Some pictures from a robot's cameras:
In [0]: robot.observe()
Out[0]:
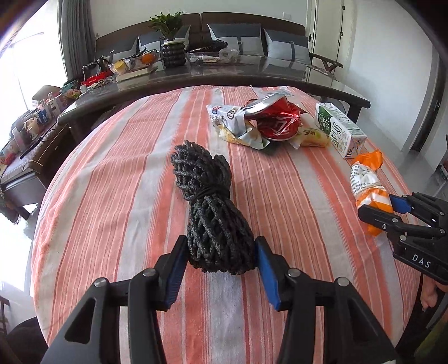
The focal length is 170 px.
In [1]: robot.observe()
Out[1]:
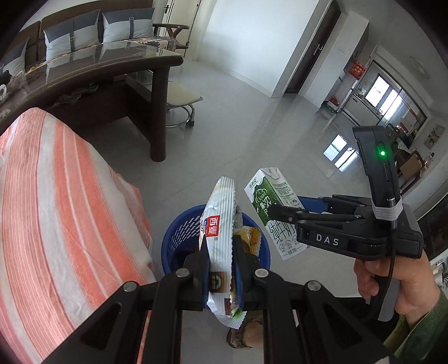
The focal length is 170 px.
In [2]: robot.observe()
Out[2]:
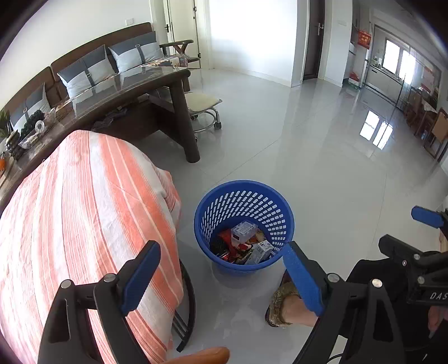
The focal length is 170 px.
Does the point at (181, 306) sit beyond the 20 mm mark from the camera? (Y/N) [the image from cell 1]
Y
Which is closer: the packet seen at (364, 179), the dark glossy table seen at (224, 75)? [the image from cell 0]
The packet
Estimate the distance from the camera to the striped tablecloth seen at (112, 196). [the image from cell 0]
174 mm
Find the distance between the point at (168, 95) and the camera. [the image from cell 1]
731 mm
